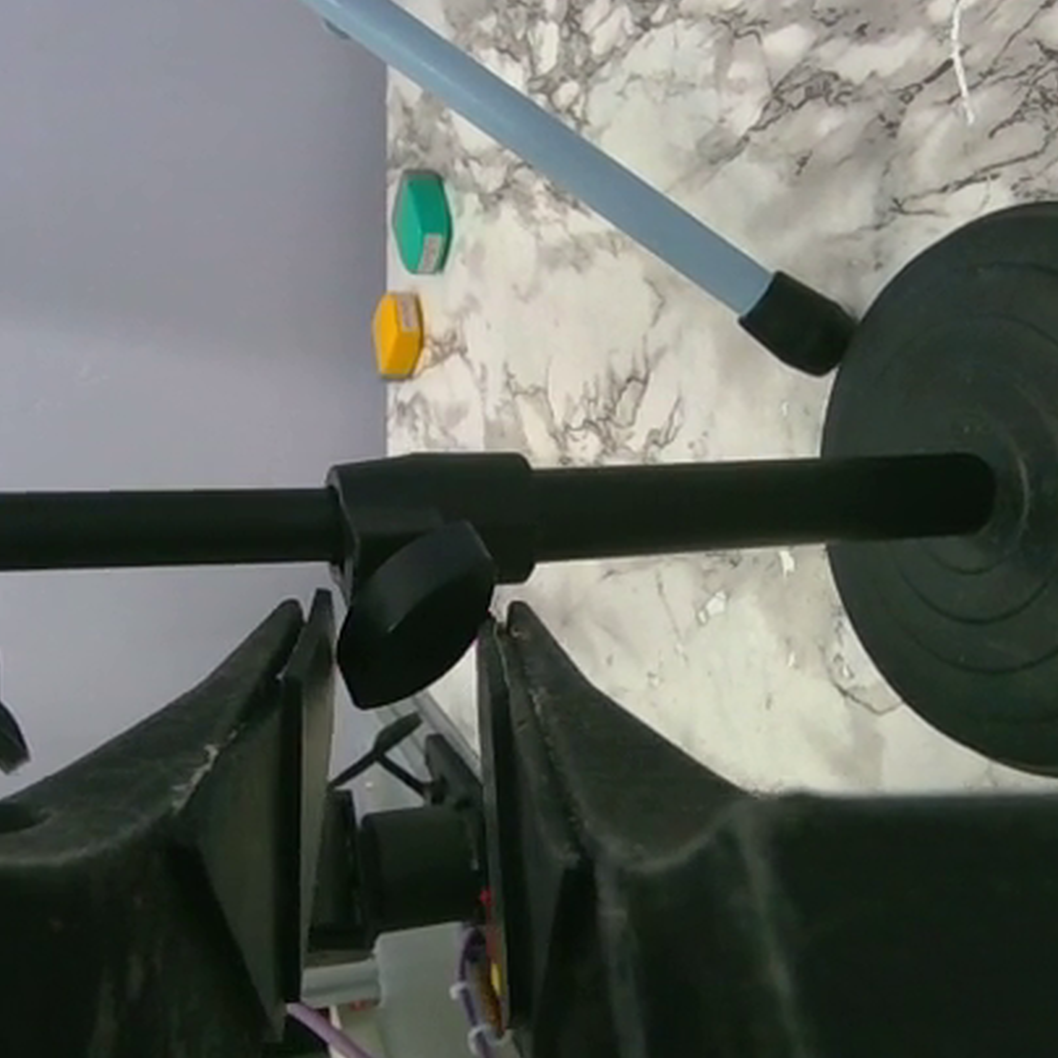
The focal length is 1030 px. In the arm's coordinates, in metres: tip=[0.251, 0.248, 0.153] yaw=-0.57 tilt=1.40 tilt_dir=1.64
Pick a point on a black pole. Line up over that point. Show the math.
Black pole: pixel (615, 510)
Where the gripper would land: (412, 625)
Error right in the picture ~ -0.009 m, ignoring height (the point only appears right of the landing spot because of the viewpoint)
Error up in the picture ~ 0.017 m
Picture right, in the arm's axes = (cos(yaw), sin(yaw)) = (cos(-0.57), sin(-0.57)) = (0.842, -0.540)
Picture up, in the arm's axes = (-sin(yaw), cos(yaw)) = (0.540, 0.842)
Move = error right * picture right + error up * picture up = -0.009 * (0.842, -0.540) + 0.017 * (0.540, 0.842) = (0.002, 0.019) m
Goal = tip + move = (0.251, 0.248) + (0.002, 0.019) = (0.253, 0.267) m
Length of the move = sqrt(0.002**2 + 0.019**2) = 0.019 m
Lined up to begin with (within 0.02 m)? 0.019 < 0.02, so yes
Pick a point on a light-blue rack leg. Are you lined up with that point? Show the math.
Light-blue rack leg: pixel (790, 314)
Where the gripper would land: (412, 625)
Error right in the picture ~ -0.074 m, ignoring height (the point only appears right of the landing spot because of the viewpoint)
Error up in the picture ~ 0.067 m
Picture right, in the arm's axes = (cos(yaw), sin(yaw)) = (cos(-0.57), sin(-0.57)) = (0.842, -0.540)
Picture up, in the arm's axes = (-sin(yaw), cos(yaw)) = (0.540, 0.842)
Move = error right * picture right + error up * picture up = -0.074 * (0.842, -0.540) + 0.067 * (0.540, 0.842) = (-0.026, 0.096) m
Goal = tip + move = (0.251, 0.248) + (-0.026, 0.096) = (0.225, 0.344) m
Length of the move = sqrt((-0.026)**2 + 0.096**2) = 0.099 m
Lined up (within 0.02 m)? 0.099 >= 0.02, so no
